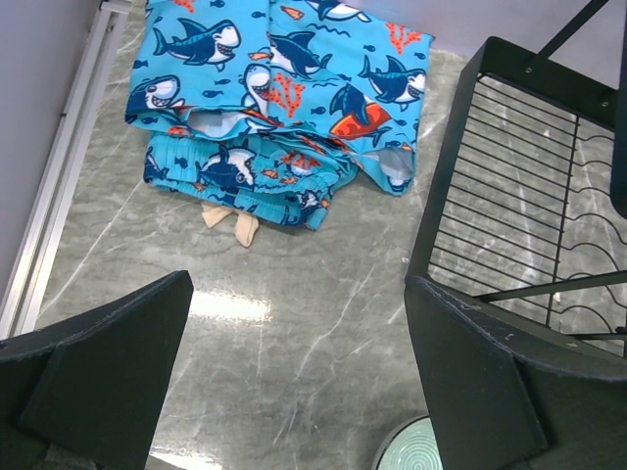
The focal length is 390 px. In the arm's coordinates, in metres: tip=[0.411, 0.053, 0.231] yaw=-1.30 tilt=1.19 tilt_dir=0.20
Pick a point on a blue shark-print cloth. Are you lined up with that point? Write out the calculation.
Blue shark-print cloth: at (265, 100)
Going straight down, the gripper lands at: (263, 326)
Gap right in the image ≈ -0.013 m
Gap up in the image ≈ 0.206 m
Image right, in the arm's axes = (cos(yaw), sin(yaw)) = (cos(-1.30), sin(-1.30)) = (0.267, -0.964)
Image up, in the arm's axes = (-sin(yaw), cos(yaw)) = (0.964, 0.267)
Move = gap right * image right + gap up * image up = -0.013 * (0.267, -0.964) + 0.206 * (0.964, 0.267) = (0.195, 0.068) m
New position = tip + move = (0.411, 0.053) + (0.195, 0.068) = (0.606, 0.121) m
Distance to move = sqrt(0.195^2 + 0.068^2) = 0.207 m
Lined up (within 0.02 m)? 0.207 >= 0.02, so no
